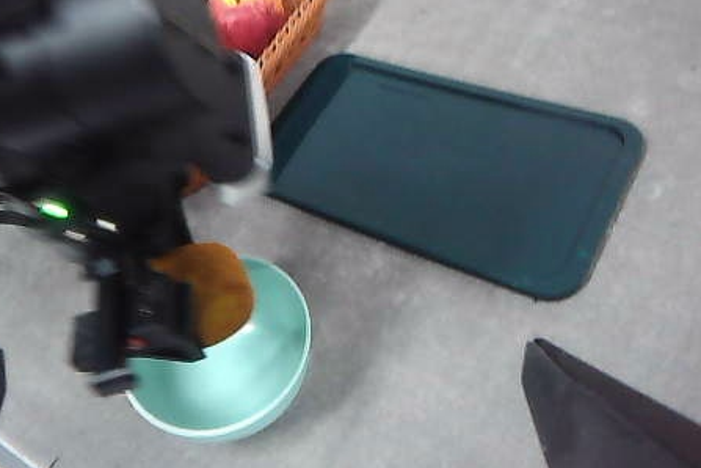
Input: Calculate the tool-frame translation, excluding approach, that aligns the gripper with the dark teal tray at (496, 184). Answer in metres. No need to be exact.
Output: The sideways and vertical offset from the gripper's axis to the dark teal tray at (496, 184) is 0.17 m right and 0.11 m down.
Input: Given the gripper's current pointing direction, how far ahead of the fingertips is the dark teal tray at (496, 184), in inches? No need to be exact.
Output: The dark teal tray at (496, 184) is 15 in ahead.
